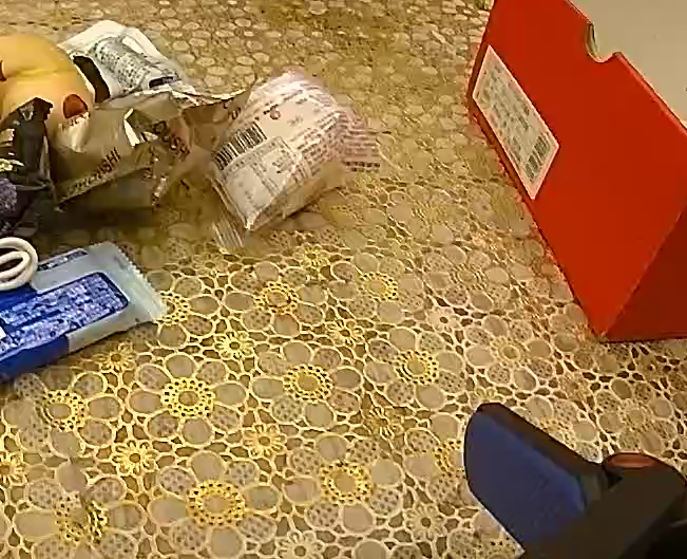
**Question:** Checking: how far is the pink-white packet located at (285, 152) from my camera right now? Reply in plain English.
**Answer:** From where the picture was taken, the pink-white packet located at (285, 152) is about 358 mm away.

**Question:** Checking: how far is the blue snack wrapper located at (33, 319) from my camera right now? Reply in plain English.
**Answer:** From where the picture was taken, the blue snack wrapper located at (33, 319) is about 282 mm away.

**Question:** Checking: how far is the silver foil bag located at (118, 143) from my camera right now? Reply in plain English.
**Answer:** From where the picture was taken, the silver foil bag located at (118, 143) is about 305 mm away.

